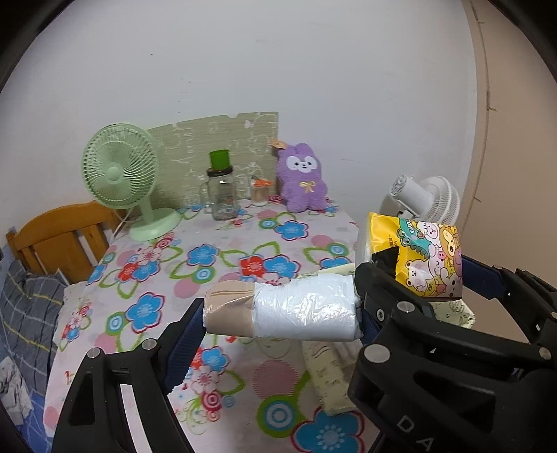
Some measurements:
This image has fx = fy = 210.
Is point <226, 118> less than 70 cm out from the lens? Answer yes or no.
yes
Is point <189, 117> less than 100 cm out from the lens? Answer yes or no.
yes
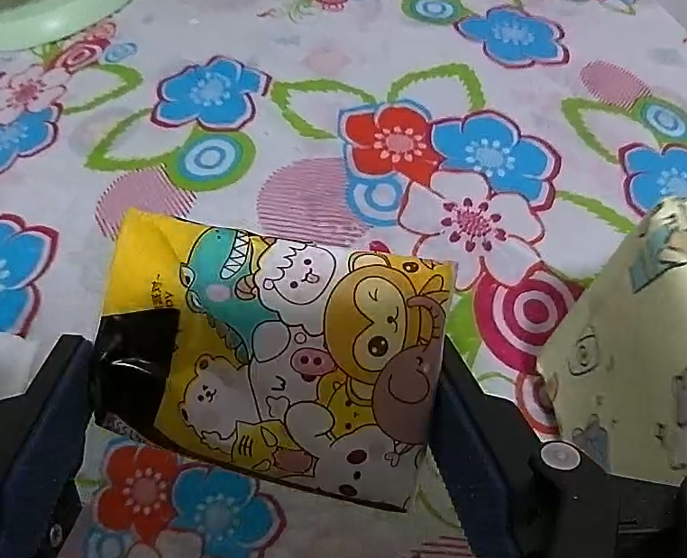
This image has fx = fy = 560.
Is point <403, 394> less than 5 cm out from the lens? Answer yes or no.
no
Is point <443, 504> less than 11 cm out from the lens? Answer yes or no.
no
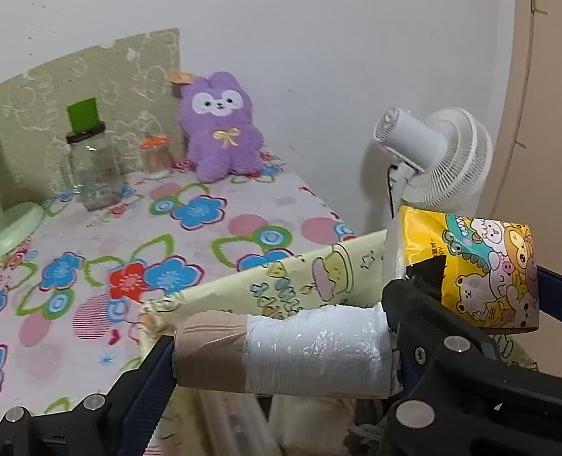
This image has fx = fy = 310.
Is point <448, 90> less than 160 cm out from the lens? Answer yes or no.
yes
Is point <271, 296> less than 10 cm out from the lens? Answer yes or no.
no
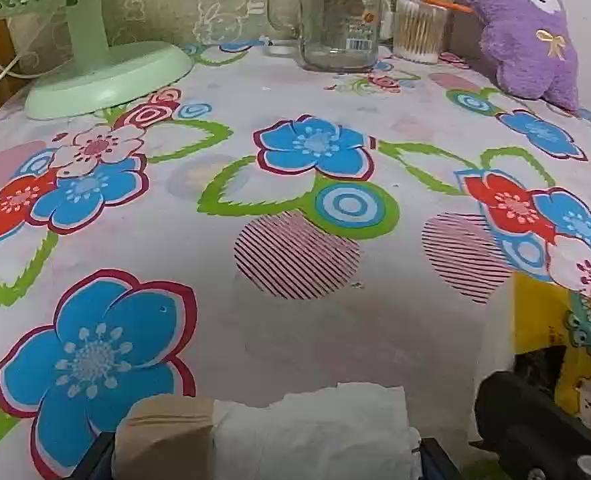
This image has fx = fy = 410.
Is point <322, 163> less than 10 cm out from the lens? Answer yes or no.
no
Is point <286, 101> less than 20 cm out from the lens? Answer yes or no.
no
